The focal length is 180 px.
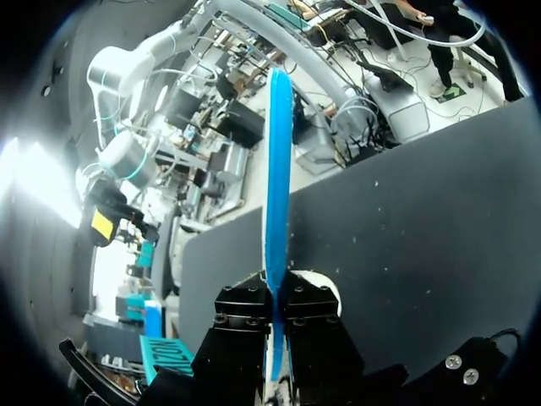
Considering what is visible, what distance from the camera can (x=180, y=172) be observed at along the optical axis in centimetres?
375.3

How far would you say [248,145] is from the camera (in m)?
2.185

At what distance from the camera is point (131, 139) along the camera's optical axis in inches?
12.41

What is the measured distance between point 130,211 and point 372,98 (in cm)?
110.8

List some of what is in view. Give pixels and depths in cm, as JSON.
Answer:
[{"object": "insole", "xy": [277, 169], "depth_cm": 7.2}]

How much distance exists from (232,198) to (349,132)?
1475 millimetres

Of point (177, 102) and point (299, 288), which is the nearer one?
point (299, 288)

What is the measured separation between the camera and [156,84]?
3547mm

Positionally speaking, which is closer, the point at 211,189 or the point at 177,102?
the point at 177,102

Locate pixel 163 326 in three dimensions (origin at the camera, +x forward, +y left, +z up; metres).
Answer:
(0.909, 0.830, -0.874)

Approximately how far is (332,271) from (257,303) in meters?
0.126

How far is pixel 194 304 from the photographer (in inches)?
16.40

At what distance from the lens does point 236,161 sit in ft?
6.462

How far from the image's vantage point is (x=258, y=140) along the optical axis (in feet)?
7.024

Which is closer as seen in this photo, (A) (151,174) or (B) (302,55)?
(A) (151,174)

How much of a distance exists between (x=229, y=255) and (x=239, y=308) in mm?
288

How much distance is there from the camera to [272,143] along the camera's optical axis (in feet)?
0.227

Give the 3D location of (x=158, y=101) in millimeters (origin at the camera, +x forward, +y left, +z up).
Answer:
(3934, 3648, 3296)
